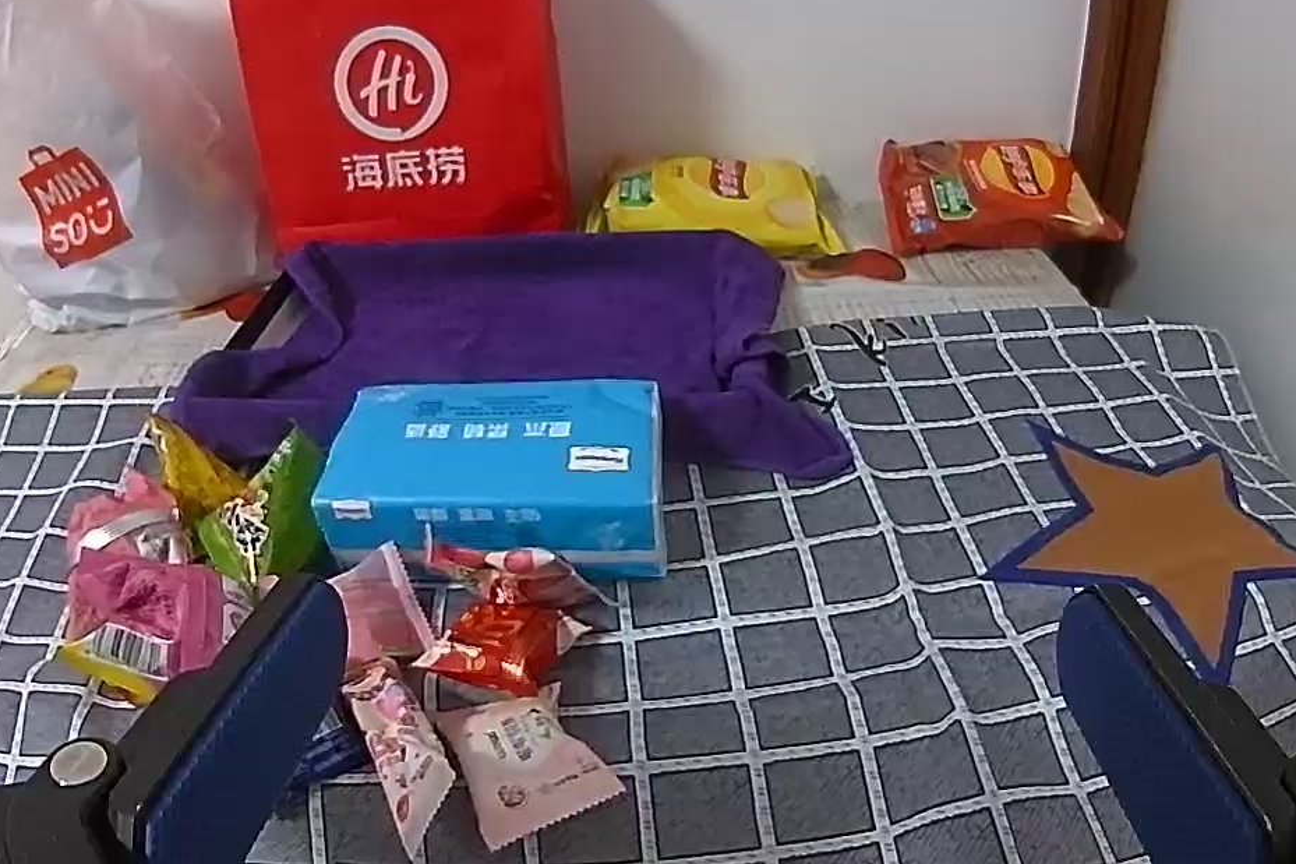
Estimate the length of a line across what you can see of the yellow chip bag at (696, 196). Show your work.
Real size ≈ 16.5 cm
Endpoints: (608, 185), (822, 212)
Size in the image = √((822 - 608)² + (212 - 185)²) = 216 px
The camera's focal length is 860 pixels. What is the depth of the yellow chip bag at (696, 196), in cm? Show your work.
Depth = focal length · real size / size in the image = 860 · 16.5 / 216 = 65.7 cm
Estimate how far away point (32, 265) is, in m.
0.542
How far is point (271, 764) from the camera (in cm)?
8.1
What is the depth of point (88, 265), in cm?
54.9
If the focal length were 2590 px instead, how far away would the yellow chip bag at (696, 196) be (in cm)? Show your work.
Depth = focal length · real size / size in the image = 2590 · 16.5 / 216 = 197.8 cm
